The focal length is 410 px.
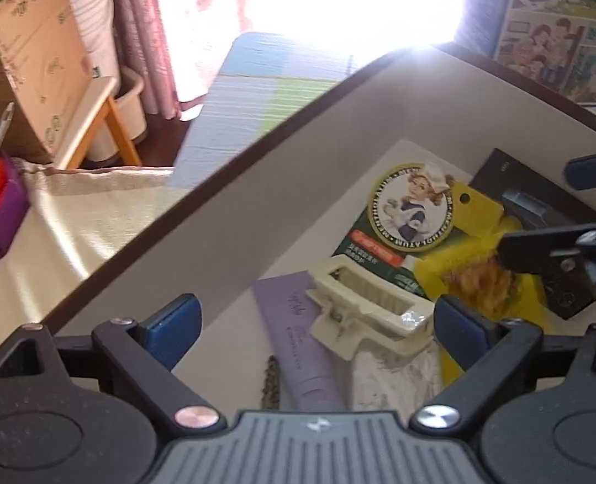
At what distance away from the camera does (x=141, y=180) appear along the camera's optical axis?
721 mm

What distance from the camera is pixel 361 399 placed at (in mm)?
223

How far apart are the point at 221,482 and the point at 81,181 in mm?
808

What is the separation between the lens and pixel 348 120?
265mm

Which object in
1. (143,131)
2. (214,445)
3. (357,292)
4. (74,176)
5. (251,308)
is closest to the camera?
(214,445)

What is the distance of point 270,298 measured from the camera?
277 mm

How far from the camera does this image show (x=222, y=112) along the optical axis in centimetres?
40.0

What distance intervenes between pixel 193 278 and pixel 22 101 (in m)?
0.774

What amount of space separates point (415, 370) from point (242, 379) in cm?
10.8

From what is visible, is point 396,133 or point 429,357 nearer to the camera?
point 429,357

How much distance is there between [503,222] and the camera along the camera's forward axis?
26.1 cm

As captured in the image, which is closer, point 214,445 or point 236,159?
point 214,445

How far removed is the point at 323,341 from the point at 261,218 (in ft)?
0.273

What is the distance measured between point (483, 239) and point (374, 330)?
0.323 ft

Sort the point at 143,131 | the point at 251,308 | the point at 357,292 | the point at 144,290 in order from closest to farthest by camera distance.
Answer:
the point at 144,290
the point at 357,292
the point at 251,308
the point at 143,131

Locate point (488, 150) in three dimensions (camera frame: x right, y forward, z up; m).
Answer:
(0.159, 0.312, 0.074)

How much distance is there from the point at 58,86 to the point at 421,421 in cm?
108.2

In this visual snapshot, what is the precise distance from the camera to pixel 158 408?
0.066m

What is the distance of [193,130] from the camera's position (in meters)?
0.385

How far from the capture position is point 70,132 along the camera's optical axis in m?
0.898

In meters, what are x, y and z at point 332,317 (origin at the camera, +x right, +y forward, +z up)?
(0.020, 0.242, -0.045)

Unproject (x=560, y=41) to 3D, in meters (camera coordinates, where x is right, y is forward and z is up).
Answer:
(0.271, 0.322, 0.200)

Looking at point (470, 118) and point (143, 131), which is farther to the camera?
point (143, 131)
